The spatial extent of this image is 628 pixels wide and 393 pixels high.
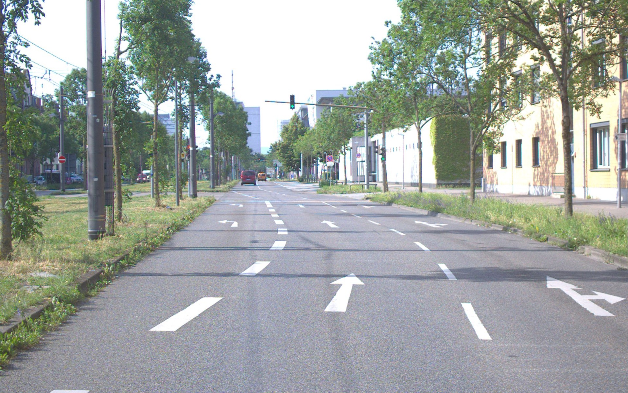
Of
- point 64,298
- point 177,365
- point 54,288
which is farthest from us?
point 54,288

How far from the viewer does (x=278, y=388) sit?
8.32m

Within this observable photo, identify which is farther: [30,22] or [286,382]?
[30,22]

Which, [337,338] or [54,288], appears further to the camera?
[54,288]

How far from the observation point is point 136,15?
96.9 feet

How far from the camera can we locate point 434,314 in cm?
1270

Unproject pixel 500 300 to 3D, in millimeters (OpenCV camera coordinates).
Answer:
(2405, 1366, 14301)

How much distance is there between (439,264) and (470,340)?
9214mm

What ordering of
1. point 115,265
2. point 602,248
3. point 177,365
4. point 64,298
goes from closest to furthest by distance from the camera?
point 177,365 → point 64,298 → point 115,265 → point 602,248

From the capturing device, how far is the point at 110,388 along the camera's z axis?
26.8 feet

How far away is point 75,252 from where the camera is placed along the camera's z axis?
19962mm

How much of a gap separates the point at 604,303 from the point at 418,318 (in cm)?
301

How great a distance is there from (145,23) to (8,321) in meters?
19.9

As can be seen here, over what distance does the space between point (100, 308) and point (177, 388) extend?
5.06 metres

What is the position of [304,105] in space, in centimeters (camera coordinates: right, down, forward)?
(-46, -508, 6579)

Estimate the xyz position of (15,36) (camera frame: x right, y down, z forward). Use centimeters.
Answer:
(-446, -232, 1686)

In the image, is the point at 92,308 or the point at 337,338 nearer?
the point at 337,338

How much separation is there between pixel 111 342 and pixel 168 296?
12.9 feet

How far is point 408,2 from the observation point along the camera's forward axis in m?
30.4

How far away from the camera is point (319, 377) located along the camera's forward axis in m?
8.64

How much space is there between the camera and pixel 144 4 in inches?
1142

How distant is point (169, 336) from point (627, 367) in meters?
4.26

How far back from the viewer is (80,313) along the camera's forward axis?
12.1 meters
